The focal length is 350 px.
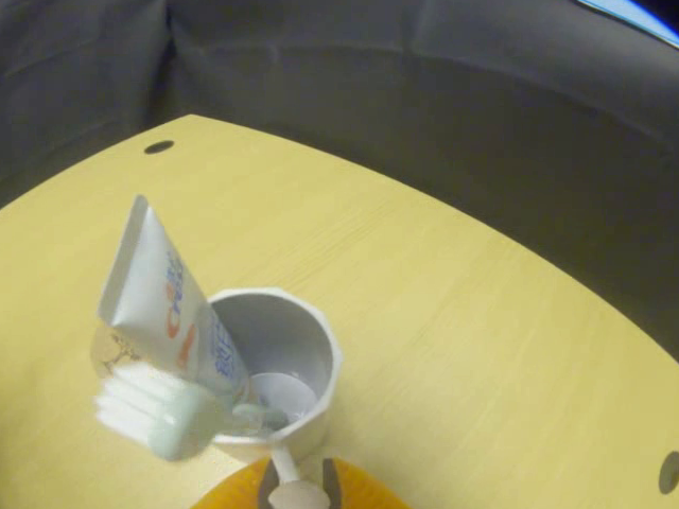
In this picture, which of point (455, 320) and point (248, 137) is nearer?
point (455, 320)

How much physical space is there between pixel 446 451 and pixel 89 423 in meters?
0.25

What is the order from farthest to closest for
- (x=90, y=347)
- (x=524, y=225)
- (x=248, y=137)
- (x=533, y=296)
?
(x=248, y=137), (x=524, y=225), (x=533, y=296), (x=90, y=347)

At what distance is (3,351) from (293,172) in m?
0.40

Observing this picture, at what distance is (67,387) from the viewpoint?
190 mm

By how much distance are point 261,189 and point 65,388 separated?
1.013 feet

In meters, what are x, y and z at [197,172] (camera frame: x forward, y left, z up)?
(0.429, 0.179, 0.133)

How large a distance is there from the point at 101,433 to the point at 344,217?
11.98 inches

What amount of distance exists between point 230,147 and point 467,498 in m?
0.54

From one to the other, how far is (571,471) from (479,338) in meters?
0.14

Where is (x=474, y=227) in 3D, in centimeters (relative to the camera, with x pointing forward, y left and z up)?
(37.0, -14.9, 4.0)

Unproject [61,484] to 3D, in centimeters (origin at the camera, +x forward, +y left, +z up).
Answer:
(12.8, 19.0, -16.5)

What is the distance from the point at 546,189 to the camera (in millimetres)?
366

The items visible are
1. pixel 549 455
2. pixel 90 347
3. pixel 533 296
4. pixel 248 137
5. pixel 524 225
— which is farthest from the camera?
pixel 248 137

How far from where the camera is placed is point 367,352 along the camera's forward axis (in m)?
0.23

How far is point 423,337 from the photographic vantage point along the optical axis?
0.825 feet

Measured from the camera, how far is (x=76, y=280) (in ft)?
0.90

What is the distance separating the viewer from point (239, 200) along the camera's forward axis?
1.228 feet

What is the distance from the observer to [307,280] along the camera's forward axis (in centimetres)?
28.2

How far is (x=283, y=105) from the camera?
0.61 m

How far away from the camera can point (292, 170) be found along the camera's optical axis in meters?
0.43

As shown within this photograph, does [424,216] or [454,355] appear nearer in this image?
[454,355]

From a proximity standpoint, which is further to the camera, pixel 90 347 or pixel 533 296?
pixel 533 296
